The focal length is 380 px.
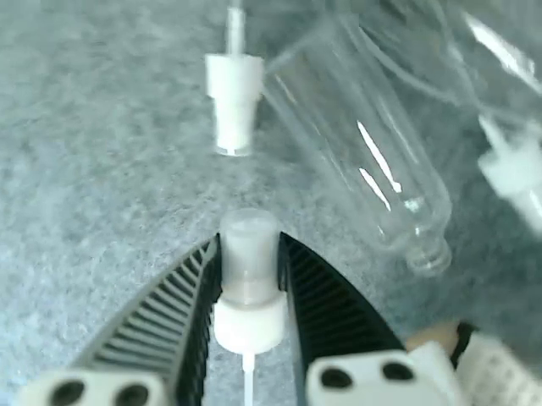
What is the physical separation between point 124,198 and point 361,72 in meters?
0.131

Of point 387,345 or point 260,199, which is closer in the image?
point 387,345

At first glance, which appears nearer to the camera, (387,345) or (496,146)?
(387,345)

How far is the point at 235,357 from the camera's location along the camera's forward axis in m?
0.230

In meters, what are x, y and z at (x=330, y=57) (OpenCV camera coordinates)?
(0.027, -0.065, 0.167)

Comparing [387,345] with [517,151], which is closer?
[387,345]

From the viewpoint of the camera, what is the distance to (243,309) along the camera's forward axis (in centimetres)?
13.2

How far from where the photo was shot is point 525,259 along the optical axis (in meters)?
0.191

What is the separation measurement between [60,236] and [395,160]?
7.12 inches

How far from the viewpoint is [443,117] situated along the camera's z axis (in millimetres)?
172

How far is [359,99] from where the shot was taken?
172 mm

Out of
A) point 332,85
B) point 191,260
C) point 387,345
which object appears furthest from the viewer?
point 332,85

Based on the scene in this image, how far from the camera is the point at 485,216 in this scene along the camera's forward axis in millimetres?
186

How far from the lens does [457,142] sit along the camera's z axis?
175 mm

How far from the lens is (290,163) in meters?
0.184

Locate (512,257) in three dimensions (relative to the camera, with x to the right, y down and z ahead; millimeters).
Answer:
(122, 25, 192)

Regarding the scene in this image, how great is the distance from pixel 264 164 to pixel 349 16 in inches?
2.89

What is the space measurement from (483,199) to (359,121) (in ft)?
0.233

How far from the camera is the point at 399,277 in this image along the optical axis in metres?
0.200

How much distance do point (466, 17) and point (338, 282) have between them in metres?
0.124

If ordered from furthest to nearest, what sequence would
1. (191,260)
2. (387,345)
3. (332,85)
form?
(332,85)
(191,260)
(387,345)

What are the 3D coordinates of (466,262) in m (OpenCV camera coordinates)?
(0.100, 0.028, 0.195)
